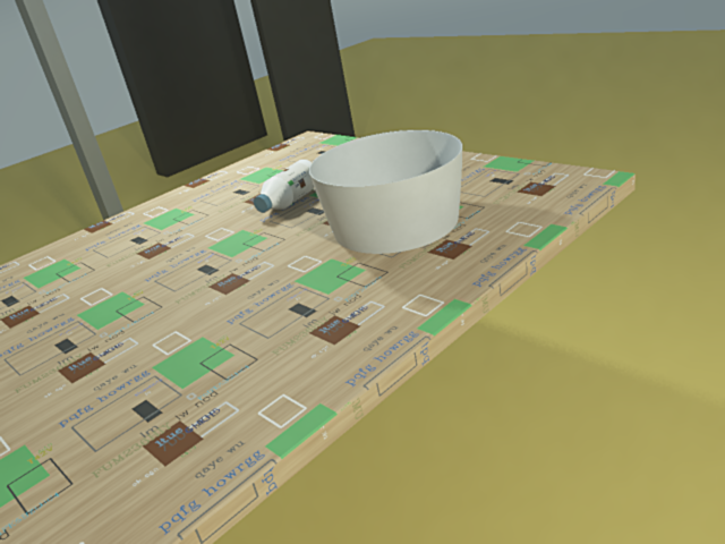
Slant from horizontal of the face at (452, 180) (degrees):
82 degrees
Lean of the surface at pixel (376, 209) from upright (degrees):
8 degrees
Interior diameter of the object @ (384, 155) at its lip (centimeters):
22.1 centimeters
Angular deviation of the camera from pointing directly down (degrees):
62 degrees
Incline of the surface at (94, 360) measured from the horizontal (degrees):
0 degrees
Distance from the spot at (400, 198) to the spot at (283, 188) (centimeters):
30.0 centimeters
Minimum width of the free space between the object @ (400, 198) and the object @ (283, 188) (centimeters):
10.7 centimeters
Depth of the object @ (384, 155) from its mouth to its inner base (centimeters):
10.7 centimeters
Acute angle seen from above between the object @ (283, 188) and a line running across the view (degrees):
58 degrees
